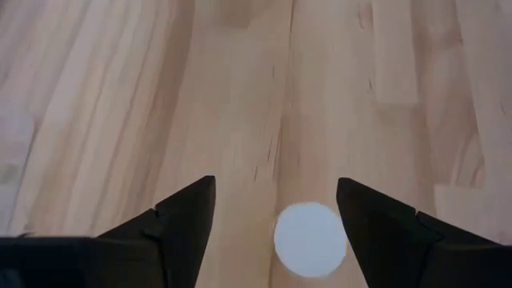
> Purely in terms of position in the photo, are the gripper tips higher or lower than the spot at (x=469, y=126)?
lower
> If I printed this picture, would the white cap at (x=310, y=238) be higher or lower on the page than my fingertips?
lower
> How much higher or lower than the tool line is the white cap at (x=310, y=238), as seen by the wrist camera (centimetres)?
5.3 centimeters down
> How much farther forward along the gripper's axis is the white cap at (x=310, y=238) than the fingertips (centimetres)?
about 3.4 centimeters
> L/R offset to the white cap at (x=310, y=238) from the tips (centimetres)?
2.2 centimeters to the right
